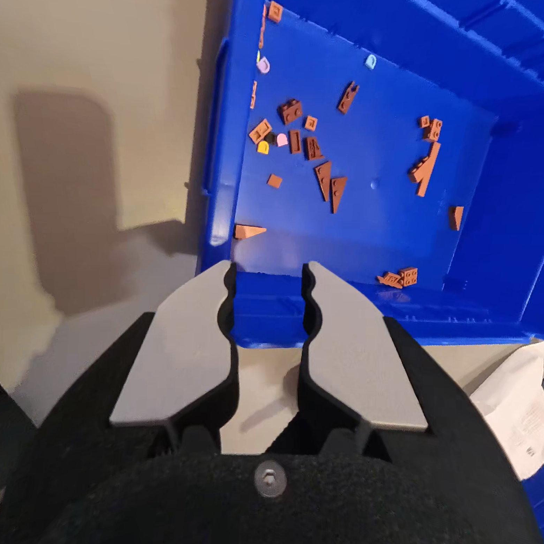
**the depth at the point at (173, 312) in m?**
About 0.093 metres.

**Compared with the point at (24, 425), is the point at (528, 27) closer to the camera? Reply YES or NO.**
YES.

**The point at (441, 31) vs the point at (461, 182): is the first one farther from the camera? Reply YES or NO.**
NO.

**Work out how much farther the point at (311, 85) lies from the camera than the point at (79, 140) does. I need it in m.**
About 0.043 metres.

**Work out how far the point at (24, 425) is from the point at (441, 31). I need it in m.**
About 0.487 metres.

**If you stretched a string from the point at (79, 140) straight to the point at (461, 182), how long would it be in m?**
About 0.333 metres.

